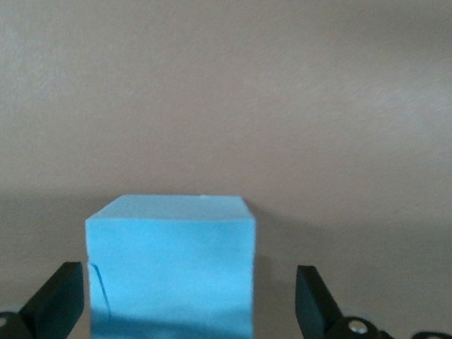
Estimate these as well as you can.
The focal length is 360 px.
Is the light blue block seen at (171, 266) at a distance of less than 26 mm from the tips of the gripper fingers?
no

